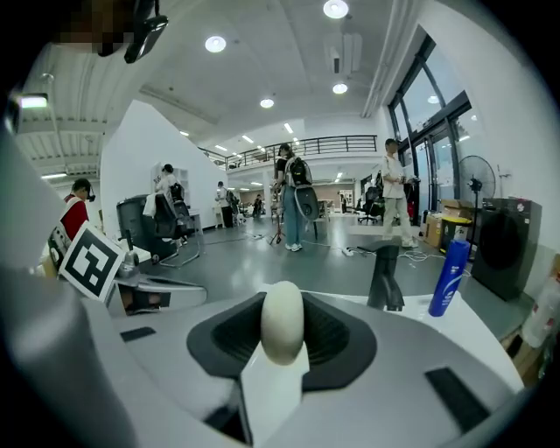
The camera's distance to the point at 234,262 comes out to 172 cm.
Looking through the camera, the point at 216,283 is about 121 cm away.
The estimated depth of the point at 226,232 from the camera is 357 cm.
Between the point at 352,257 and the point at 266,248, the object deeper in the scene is the point at 266,248.
